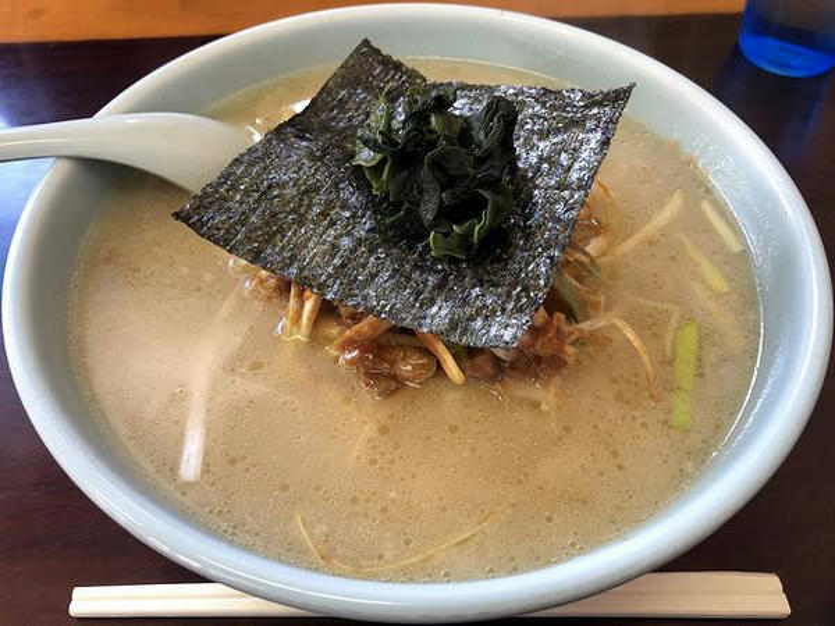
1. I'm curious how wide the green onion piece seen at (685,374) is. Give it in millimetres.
6 mm
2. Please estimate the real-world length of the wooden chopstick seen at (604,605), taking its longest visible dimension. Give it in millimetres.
180 mm
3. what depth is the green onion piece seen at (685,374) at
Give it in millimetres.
349 mm
